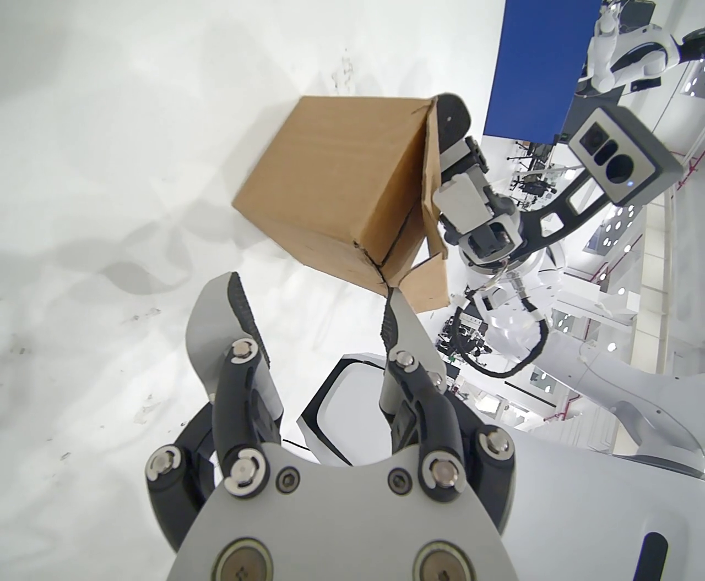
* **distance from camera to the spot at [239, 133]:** 5.1 in
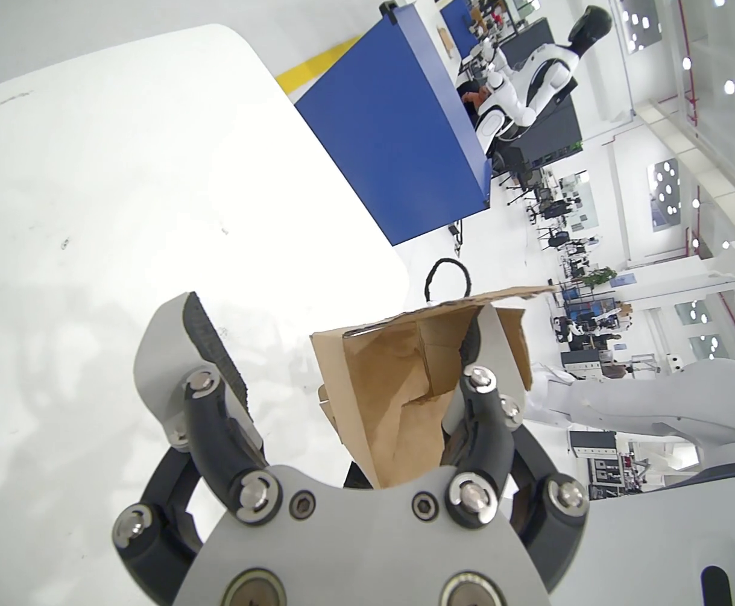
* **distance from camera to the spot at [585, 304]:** 268.6 in
